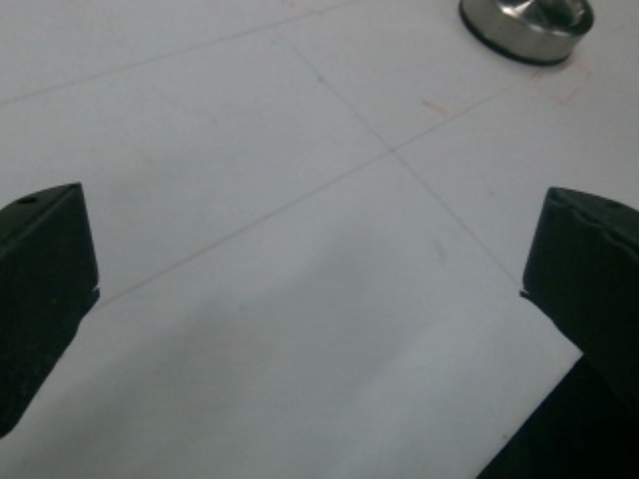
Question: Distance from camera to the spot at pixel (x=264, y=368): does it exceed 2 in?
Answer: yes

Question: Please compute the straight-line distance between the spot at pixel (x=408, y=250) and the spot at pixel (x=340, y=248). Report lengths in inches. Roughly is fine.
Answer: 1 in

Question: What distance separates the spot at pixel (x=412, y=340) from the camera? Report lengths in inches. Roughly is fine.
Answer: 6 in

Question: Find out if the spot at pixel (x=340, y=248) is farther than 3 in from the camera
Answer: yes

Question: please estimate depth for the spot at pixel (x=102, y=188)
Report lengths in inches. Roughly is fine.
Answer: 6 in

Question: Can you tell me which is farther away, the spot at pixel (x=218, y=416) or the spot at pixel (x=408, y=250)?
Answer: the spot at pixel (x=408, y=250)

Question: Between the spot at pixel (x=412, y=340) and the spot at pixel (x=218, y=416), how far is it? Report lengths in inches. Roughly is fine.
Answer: 3 in

